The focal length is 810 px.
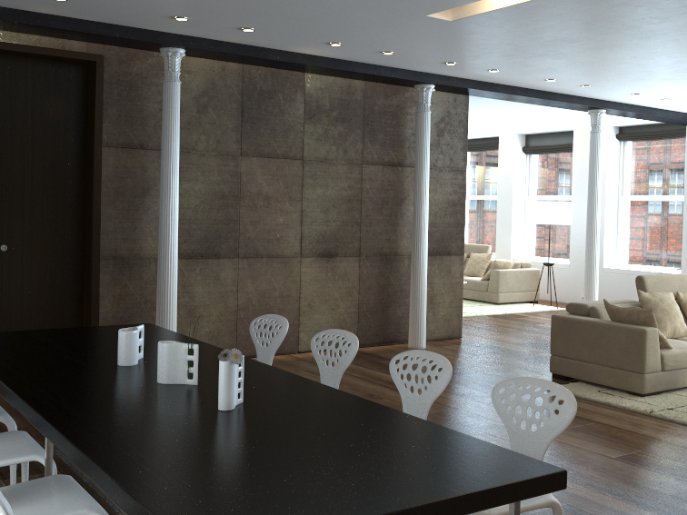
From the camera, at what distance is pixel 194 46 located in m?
7.05

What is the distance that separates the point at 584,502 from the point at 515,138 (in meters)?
11.3

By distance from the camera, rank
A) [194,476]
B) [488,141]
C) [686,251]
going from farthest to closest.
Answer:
[488,141]
[686,251]
[194,476]

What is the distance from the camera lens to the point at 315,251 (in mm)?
8425

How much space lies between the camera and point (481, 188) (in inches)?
633

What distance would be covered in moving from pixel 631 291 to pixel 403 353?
9.85m

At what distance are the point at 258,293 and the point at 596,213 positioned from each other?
4904 mm

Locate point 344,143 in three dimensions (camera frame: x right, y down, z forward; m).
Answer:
(0.01, -1.21, 8.55)

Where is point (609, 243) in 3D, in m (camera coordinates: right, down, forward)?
(4.38, -0.23, 13.31)

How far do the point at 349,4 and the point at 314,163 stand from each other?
8.91 ft

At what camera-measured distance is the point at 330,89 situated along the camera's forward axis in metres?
8.39

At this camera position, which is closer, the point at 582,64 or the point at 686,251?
the point at 582,64

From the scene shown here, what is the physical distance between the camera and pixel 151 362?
12.9 ft

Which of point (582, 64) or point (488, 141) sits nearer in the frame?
point (582, 64)

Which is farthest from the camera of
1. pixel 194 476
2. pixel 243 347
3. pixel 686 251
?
pixel 686 251

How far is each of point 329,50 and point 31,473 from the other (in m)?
4.64

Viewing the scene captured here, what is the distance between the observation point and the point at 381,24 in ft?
21.1

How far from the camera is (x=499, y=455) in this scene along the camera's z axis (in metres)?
2.59

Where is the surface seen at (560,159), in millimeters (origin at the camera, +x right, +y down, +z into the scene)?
(3884, -1760, 14414)

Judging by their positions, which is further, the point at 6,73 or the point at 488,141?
the point at 488,141

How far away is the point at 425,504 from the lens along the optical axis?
2.15 m

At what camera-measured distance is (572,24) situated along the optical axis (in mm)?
6263

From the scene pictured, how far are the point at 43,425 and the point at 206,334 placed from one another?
4.92 metres
